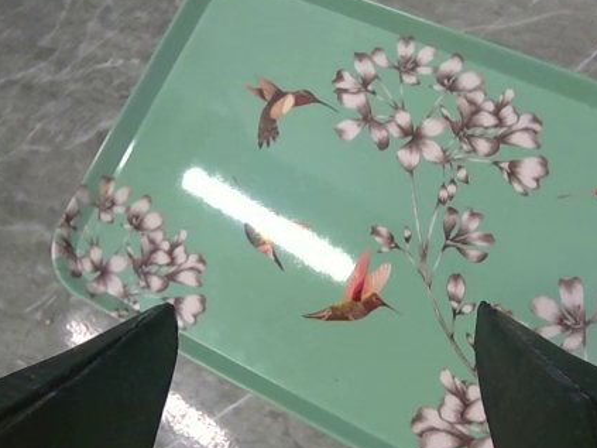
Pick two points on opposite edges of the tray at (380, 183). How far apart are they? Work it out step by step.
Real size ~ 30.9 cm
Edges: (302, 417), (503, 49)
Apparent size = sqrt((503 - 302)**2 + (417 - 49)**2) = 419 px
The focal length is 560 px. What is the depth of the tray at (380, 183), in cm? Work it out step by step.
Distance = focal length * real size / apparent size = 560 * 30.9 / 419 = 41.3 cm
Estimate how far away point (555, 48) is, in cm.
42.6
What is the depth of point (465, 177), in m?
0.411
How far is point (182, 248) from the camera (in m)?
0.433
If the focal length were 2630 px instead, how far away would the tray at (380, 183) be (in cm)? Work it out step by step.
Distance = focal length * real size / apparent size = 2630 * 30.9 / 419 = 194.0 cm
